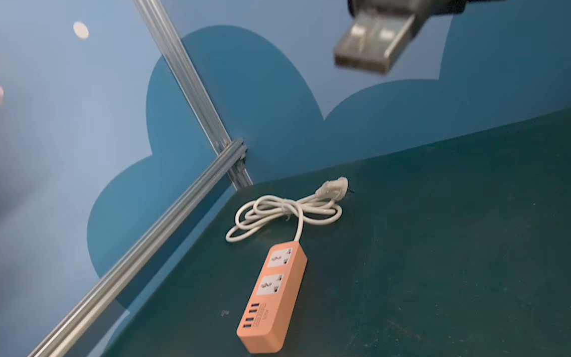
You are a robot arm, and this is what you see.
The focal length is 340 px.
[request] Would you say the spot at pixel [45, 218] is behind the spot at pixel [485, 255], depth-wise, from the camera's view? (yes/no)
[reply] yes
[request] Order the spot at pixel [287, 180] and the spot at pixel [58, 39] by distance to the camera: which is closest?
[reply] The spot at pixel [58, 39] is closest.
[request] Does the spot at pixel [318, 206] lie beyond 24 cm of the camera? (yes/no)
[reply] yes
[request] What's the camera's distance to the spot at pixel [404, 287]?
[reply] Its depth is about 35.7 cm.
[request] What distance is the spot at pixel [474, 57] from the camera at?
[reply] 54.1 cm.
